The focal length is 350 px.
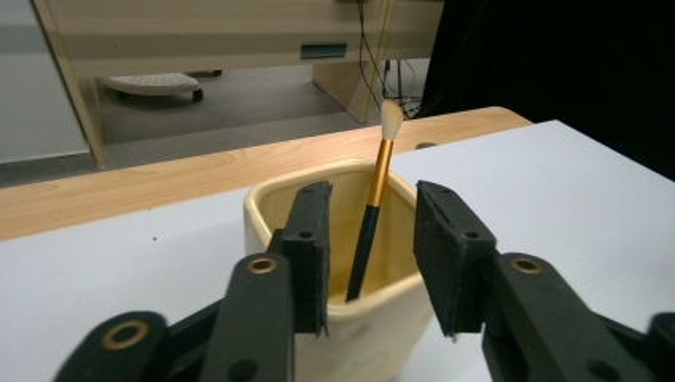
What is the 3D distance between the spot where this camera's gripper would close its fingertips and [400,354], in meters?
0.10

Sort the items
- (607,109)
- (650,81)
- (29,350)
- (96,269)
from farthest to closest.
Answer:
(607,109), (650,81), (96,269), (29,350)

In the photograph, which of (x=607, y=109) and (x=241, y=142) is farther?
(x=241, y=142)

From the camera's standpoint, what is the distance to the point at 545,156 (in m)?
0.45

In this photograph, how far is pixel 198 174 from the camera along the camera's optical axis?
0.36 meters

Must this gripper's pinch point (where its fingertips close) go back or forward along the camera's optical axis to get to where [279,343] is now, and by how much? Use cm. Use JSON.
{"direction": "back", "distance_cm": 6.3}

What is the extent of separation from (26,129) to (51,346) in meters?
1.18

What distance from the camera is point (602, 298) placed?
10.93 inches

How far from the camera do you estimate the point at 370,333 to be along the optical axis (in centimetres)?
13.4

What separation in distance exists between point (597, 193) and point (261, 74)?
1913mm

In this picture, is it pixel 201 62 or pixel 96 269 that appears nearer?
pixel 96 269

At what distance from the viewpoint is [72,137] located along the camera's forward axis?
1.11 meters

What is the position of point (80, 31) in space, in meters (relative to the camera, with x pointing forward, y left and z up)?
(0.991, 0.745, 0.464)

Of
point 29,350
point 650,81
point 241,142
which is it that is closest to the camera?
point 29,350

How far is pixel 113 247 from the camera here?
0.26m

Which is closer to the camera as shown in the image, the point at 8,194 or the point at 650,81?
the point at 8,194

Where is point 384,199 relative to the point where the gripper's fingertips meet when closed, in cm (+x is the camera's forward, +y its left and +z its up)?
(7.7, -1.6, 0.3)

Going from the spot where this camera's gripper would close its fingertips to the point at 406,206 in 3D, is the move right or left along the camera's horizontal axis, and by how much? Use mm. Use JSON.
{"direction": "right", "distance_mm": 26}

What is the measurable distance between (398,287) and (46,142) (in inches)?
53.51

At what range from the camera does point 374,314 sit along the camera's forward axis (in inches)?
4.93

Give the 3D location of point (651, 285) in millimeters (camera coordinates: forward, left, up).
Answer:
(296, -271, -81)

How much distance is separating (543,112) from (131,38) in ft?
4.71

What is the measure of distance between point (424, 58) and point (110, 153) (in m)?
1.41

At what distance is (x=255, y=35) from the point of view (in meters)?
1.23

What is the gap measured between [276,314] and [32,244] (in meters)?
0.29

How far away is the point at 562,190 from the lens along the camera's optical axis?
15.63 inches

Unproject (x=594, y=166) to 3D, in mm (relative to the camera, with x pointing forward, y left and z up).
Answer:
(449, -336, 33)
